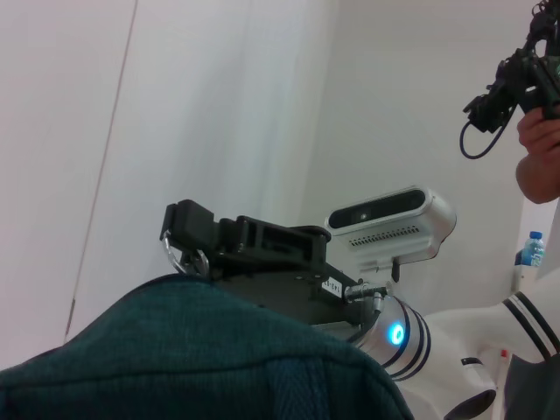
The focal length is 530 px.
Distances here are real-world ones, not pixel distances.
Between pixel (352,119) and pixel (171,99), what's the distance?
approximately 42.8 inches
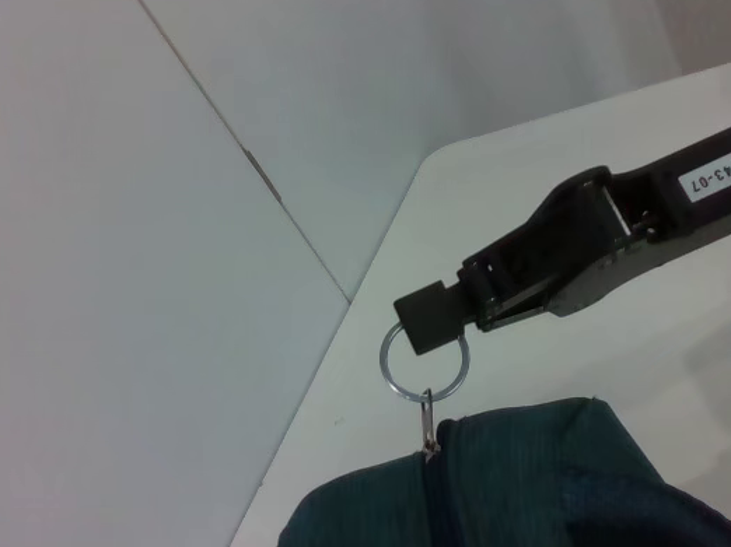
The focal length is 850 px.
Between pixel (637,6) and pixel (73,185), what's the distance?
approximately 47.3 inches
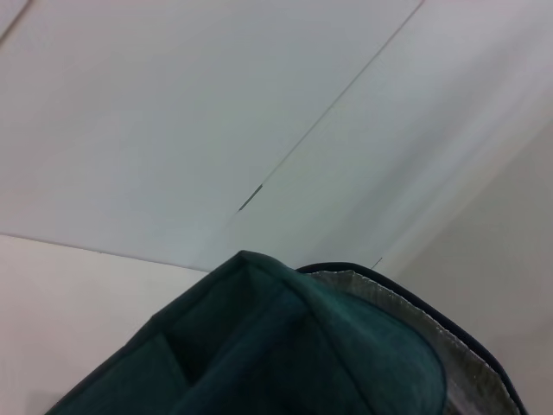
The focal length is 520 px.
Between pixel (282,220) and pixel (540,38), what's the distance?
approximately 25.3 inches
